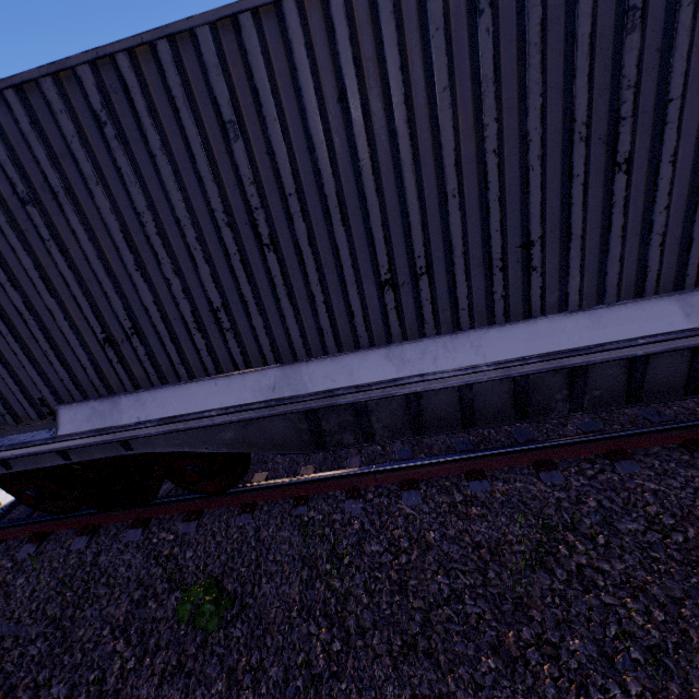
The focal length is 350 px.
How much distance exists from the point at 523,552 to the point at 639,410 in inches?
103

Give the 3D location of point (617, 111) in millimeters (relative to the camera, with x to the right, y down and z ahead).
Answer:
(1716, -1520, 2236)

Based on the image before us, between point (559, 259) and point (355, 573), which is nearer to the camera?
point (559, 259)

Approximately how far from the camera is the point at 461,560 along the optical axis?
118 inches

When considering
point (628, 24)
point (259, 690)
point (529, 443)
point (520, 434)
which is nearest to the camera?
point (628, 24)

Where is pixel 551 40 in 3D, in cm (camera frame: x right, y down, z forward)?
(123, -188, 213)

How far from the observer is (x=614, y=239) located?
2553 mm

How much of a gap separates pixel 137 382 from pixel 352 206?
2530 mm

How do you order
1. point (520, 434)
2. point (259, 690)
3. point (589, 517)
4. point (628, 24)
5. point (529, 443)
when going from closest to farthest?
1. point (628, 24)
2. point (259, 690)
3. point (589, 517)
4. point (529, 443)
5. point (520, 434)

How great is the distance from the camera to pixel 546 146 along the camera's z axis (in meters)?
2.36

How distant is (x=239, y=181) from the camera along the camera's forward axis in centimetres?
251

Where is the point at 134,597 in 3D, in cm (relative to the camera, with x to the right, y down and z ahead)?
(-208, 240, 338)

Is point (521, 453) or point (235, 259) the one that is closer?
point (235, 259)

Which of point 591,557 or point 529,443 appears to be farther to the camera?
point 529,443

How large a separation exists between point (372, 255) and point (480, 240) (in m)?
0.81

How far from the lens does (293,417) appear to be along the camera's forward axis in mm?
3242

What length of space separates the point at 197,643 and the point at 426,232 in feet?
12.3

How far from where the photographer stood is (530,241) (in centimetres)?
258

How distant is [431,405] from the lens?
3121 mm

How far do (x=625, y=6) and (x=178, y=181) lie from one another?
299 cm

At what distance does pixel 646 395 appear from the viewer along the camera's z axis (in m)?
2.98

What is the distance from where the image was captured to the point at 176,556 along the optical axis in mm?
3641

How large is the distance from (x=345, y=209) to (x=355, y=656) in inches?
128
